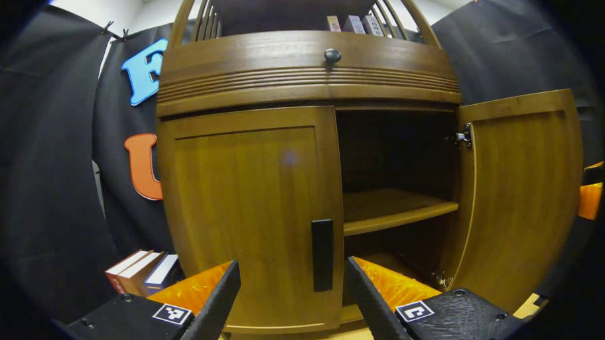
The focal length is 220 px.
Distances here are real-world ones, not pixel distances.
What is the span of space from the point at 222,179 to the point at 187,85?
16.7 centimetres

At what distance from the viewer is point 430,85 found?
29.1 centimetres

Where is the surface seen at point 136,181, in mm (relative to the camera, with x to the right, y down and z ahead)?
(-636, 52, 631)

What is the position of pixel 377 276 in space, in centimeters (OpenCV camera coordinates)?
(4.7, 7.5, 11.1)

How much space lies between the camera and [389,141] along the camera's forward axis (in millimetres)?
624

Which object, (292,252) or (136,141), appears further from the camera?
(136,141)

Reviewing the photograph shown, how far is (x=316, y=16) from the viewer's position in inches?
22.30

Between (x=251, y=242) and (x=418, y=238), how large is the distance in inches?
17.59

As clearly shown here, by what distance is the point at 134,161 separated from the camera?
0.625 m

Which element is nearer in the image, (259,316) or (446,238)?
(259,316)

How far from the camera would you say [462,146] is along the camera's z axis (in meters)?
0.312

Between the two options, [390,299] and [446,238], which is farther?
[446,238]

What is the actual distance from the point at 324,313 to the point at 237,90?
46.3 centimetres

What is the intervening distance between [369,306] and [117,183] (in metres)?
0.936

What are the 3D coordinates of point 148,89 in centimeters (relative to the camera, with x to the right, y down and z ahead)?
(-60.3, -36.2, 62.0)

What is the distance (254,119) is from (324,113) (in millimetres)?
96

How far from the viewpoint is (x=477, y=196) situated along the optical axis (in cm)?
28.5

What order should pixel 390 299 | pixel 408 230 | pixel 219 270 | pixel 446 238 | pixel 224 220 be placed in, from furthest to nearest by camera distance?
pixel 408 230, pixel 446 238, pixel 224 220, pixel 219 270, pixel 390 299

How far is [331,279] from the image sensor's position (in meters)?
0.295

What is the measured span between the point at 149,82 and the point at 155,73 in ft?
0.154

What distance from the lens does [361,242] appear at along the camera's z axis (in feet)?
2.268

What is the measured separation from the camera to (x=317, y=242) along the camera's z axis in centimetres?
28.5

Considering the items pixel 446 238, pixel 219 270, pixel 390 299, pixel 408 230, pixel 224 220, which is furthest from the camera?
pixel 408 230
